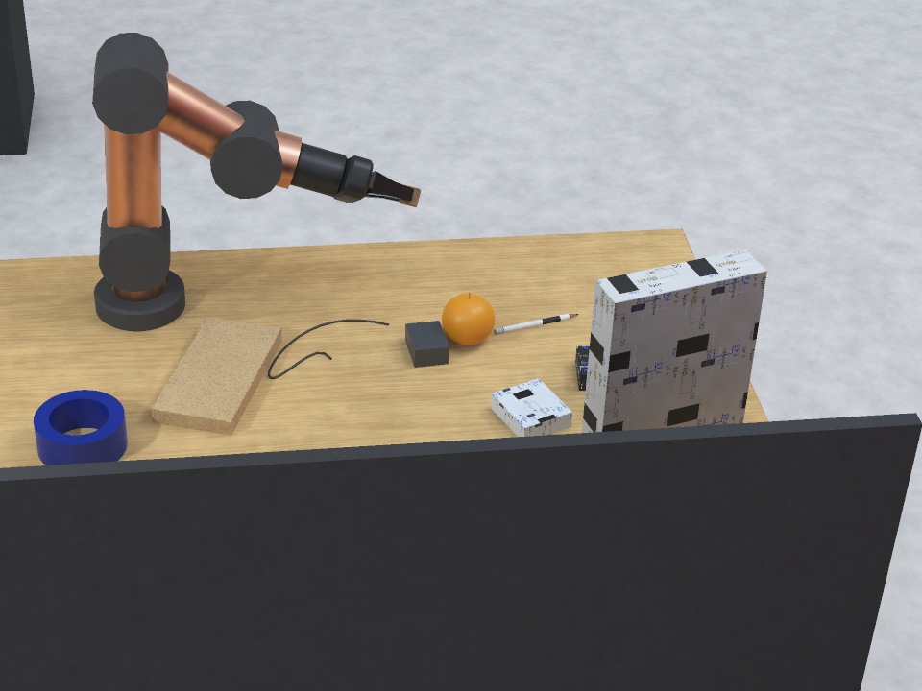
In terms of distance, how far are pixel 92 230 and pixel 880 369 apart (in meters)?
1.729

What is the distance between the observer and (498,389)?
2.408 m

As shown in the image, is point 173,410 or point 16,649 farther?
point 173,410

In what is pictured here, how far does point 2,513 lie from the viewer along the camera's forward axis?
1.766 metres

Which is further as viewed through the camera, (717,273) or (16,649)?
(717,273)

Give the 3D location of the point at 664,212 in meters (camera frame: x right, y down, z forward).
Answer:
(0.467, -0.306, 4.042)

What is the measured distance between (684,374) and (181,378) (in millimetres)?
676

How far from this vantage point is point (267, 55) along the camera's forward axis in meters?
4.632

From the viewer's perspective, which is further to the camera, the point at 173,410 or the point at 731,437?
the point at 173,410

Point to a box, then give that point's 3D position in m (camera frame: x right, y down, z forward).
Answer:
(217, 375), at (-0.329, 0.041, 2.374)

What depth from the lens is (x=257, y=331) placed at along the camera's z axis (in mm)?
2460

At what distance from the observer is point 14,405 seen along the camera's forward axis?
234.4cm

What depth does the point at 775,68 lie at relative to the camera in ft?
15.295

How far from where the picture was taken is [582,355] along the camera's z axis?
95.70 inches

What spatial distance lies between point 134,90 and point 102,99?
4.4 cm

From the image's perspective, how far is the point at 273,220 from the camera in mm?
3961

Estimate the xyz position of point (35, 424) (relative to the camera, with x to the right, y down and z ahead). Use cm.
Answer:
(-54.2, 10.1, 223.6)

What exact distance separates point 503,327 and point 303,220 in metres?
1.533

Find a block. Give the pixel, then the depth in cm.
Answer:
[426, 344], 243.9 cm
